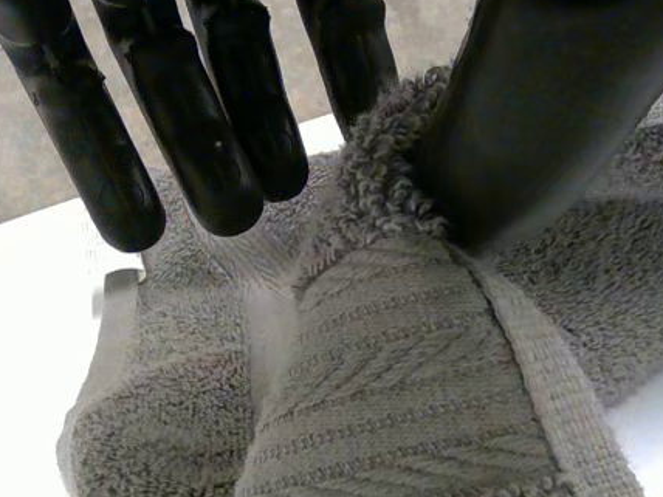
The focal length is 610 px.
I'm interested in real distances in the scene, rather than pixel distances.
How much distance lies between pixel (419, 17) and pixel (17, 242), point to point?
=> 49.3 centimetres.
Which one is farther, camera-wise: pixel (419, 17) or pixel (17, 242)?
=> Pixel (419, 17).
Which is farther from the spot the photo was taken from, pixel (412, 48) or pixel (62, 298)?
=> Pixel (412, 48).
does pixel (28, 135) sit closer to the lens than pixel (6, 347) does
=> No.
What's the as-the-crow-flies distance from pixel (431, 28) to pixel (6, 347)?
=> 55.9 centimetres.
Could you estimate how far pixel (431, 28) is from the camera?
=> 70.7 centimetres.
